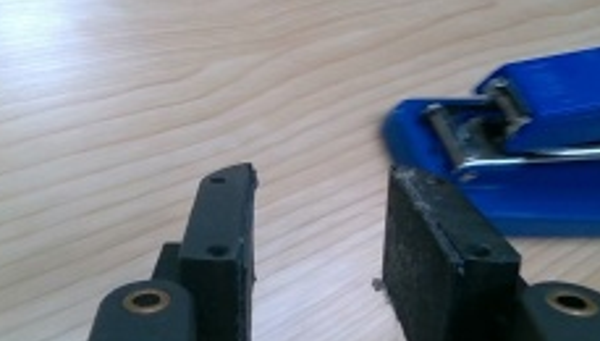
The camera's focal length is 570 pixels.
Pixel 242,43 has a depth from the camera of 202 mm.
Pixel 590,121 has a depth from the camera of 160 mm.
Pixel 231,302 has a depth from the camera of 75 mm.
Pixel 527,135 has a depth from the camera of 160 mm.
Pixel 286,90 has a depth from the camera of 191 mm.
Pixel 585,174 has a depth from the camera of 182 mm.
